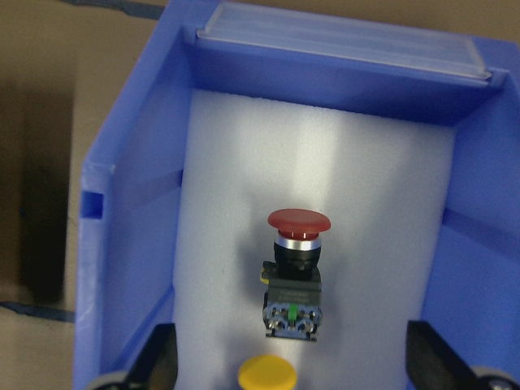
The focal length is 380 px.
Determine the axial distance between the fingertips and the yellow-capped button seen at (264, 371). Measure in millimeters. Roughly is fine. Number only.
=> 85
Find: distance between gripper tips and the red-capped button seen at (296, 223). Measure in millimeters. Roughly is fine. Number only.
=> 74
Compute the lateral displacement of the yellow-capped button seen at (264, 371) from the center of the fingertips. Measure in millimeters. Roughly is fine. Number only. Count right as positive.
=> -10
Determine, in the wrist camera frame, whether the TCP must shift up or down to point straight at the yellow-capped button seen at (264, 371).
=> down
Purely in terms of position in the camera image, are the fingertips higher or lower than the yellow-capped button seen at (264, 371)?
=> higher
